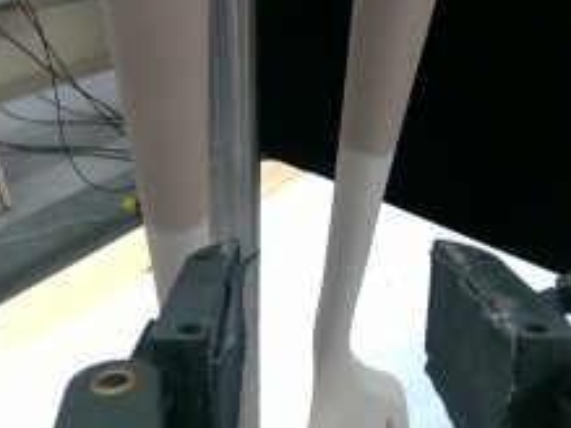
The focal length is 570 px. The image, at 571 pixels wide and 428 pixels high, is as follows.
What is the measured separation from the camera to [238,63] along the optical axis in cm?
15.7

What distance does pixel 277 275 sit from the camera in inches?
20.97

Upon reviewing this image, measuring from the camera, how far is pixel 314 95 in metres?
1.48

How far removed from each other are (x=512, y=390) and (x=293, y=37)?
144.3 centimetres

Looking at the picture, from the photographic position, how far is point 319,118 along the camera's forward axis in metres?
1.50

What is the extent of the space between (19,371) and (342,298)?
0.36 meters

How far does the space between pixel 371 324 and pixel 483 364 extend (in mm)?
408

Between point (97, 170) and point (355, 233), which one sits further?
point (97, 170)

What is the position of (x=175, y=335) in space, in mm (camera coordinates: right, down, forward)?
(-14, 16, 74)

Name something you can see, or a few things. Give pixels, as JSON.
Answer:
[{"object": "slotted spatula", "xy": [337, 319]}]

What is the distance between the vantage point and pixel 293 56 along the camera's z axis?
146.5cm

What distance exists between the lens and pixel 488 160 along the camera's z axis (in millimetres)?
1263

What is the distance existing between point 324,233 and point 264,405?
22.2 cm

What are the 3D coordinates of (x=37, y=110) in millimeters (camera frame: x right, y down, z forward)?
(-971, -402, 2250)

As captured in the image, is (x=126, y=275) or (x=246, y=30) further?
(x=126, y=275)

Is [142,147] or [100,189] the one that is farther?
[100,189]

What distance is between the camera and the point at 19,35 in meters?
1.56

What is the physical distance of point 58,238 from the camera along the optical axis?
1.60 meters
